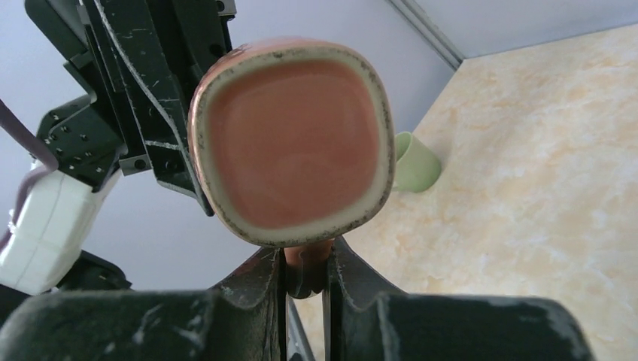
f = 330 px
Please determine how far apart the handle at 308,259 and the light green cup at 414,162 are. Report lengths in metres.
0.503

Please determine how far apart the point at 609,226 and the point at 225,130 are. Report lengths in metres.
0.417

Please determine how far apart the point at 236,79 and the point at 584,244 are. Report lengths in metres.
0.414

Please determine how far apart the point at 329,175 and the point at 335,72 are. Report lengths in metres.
0.024

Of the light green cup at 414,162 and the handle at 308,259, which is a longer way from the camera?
light green cup

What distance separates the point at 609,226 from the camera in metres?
0.333

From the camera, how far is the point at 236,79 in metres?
0.071

